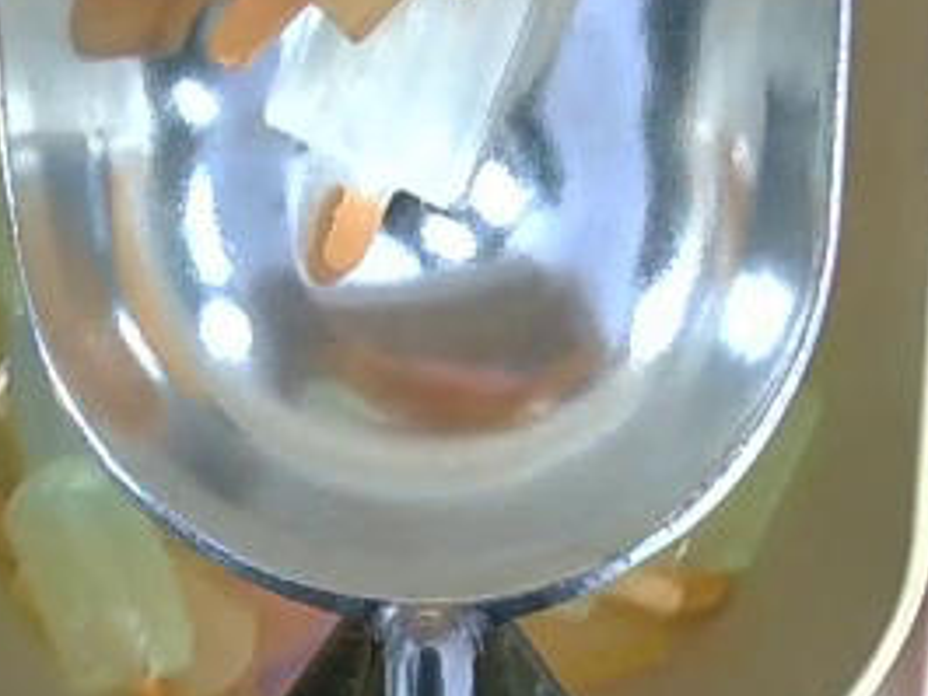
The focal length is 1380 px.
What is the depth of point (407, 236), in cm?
12.4
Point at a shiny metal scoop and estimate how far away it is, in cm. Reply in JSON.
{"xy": [478, 421], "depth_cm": 12.6}
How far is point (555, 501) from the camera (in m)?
0.125
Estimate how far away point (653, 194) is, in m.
0.125
